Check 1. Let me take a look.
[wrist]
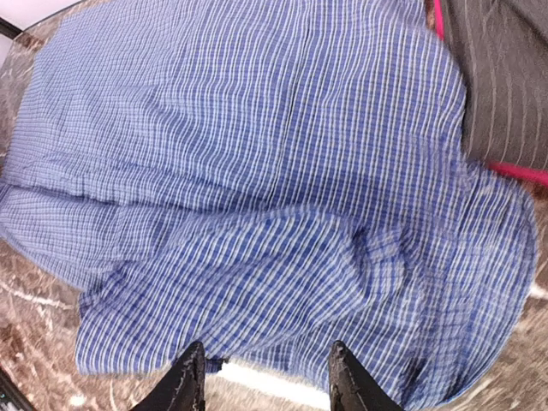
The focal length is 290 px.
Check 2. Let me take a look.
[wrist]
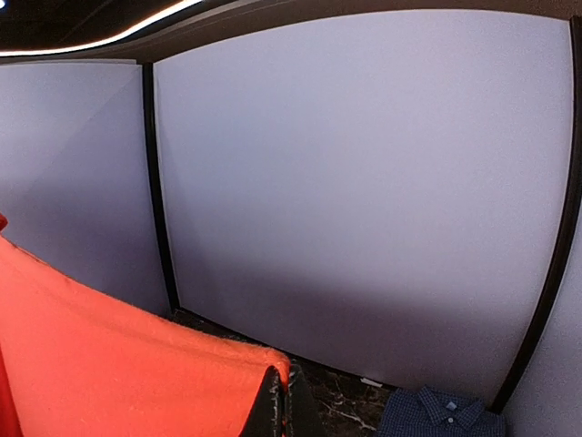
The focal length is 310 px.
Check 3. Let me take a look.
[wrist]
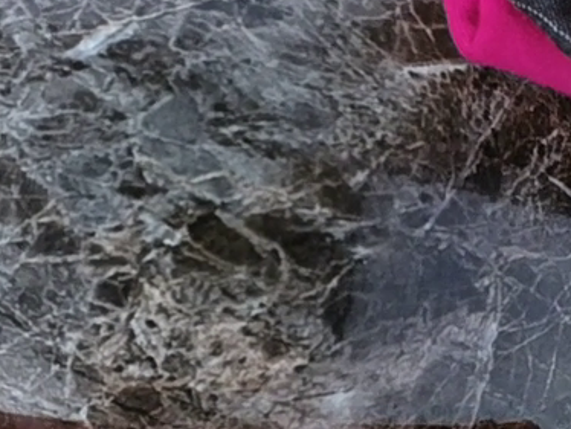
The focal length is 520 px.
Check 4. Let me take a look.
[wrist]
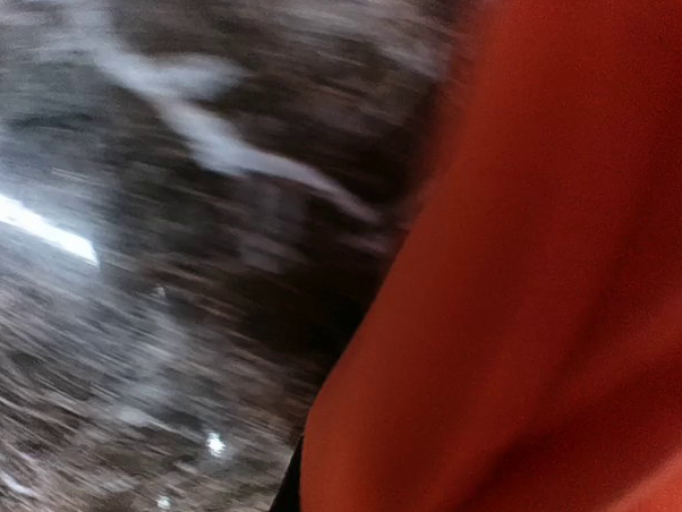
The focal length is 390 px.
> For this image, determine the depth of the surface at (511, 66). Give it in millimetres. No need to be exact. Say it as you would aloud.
sixty-six millimetres
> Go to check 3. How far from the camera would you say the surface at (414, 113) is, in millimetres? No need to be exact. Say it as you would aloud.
ninety-five millimetres
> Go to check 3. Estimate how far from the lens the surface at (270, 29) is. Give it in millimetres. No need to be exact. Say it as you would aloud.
eighty-nine millimetres
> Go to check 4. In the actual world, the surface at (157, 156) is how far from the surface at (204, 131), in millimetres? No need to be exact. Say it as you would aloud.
nine millimetres
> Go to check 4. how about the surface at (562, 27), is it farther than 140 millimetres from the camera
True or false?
false
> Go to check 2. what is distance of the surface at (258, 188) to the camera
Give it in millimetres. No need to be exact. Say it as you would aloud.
eight hundred thirty-four millimetres
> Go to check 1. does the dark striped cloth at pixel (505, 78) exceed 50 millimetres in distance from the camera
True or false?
true
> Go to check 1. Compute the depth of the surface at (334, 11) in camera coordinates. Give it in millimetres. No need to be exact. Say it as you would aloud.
two hundred one millimetres
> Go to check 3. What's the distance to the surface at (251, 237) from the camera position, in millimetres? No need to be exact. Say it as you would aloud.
ninety-one millimetres
